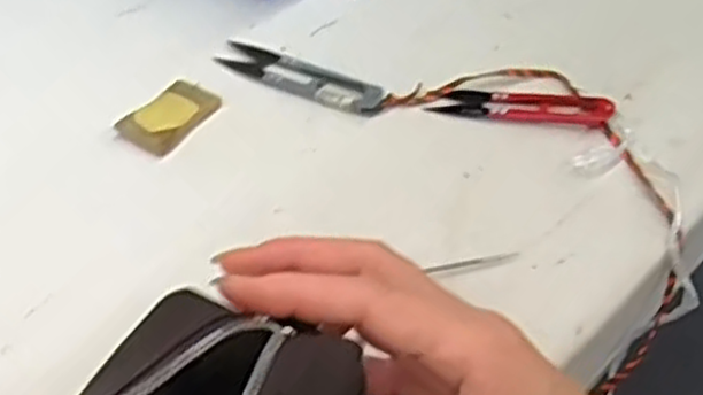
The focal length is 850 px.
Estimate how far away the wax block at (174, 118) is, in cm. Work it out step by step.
Edge pixels: (134, 146), (201, 87)
Real span: about 4.8 cm
Apparent span = sqrt((201 - 134)^2 + (146 - 87)^2) = 89 px
Distance from the camera = focal length * real span / apparent span = 850 * 4.8 / 89 = 45.8 cm
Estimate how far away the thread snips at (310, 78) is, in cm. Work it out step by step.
Edge pixels: (229, 54), (384, 107)
Real span: about 9.3 cm
Apparent span = sqrt((384 - 229)^2 + (107 - 54)^2) = 164 px
Distance from the camera = focal length * real span / apparent span = 850 * 9.3 / 164 = 48.2 cm
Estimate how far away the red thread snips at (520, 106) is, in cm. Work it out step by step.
Edge pixels: (435, 100), (616, 114)
Real span: about 10.1 cm
Apparent span = sqrt((616 - 435)^2 + (114 - 100)^2) = 182 px
Distance from the camera = focal length * real span / apparent span = 850 * 10.1 / 182 = 47.2 cm
